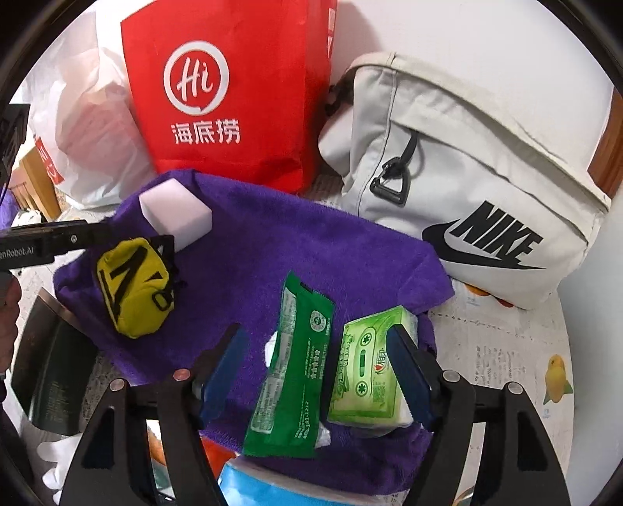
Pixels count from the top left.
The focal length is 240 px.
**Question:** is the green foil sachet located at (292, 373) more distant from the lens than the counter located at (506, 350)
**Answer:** No.

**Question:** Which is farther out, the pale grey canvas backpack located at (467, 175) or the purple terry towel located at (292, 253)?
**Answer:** The purple terry towel is further away.

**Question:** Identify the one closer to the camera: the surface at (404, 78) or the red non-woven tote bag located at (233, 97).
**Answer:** The surface at (404, 78) is in front.

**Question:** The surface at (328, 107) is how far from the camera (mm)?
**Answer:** It's roughly 232 millimetres from the lens.

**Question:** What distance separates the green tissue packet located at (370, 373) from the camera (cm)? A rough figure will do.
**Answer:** It's about 13 centimetres away.

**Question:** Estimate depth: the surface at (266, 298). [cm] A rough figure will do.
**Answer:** That's 20 centimetres.

